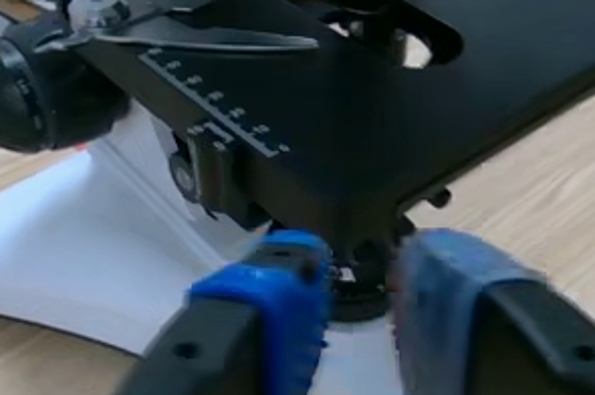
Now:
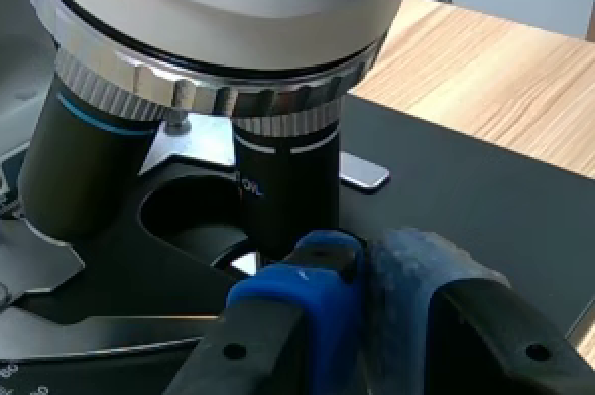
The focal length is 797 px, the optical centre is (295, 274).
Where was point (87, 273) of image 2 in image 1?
[217, 3]
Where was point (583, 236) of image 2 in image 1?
[592, 31]
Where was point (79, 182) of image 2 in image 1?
out of view
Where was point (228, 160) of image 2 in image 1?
out of view
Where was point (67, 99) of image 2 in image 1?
out of view
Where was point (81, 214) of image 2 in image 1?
out of view
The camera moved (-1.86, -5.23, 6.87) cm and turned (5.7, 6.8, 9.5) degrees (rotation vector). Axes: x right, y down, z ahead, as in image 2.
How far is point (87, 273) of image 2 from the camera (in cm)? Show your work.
Match in image 1: (217, 3)
Lens distortion: small
With the camera's turn undone = (217, 3) rotated by (-5.7, -6.8, -9.5) degrees = (86, 108)
Shift in y = 108 - 273 = -165 px
Pixels from centre = 108 - 274 = -166 px
Depth = (focal length * move down - pixels from centre * move ahead) / shift = (797 * (-5.23) - (-166) * 6.87) / (-165) = (-4168.31 - (-1140.42)) / (-165) = -3027.89 / (-165) = 18.4 cm
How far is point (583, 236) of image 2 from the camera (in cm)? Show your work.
Match in image 1: (592, 31)
Lens distortion: small
With the camera's turn undone = (592, 31) rotated by (-5.7, -6.8, -9.5) degrees = (448, 86)
Shift in y = 86 - 236 = -150 px
Pixels from centre = 86 - 274 = -188 px
Depth = (focal length * move down - pixels from centre * move ahead) / shift = (797 * (-5.23) - (-188) * 6.87) / (-150) = (-4168.31 - (-1291.56)) / (-150) = -2876.75 / (-150) = 19.2 cm
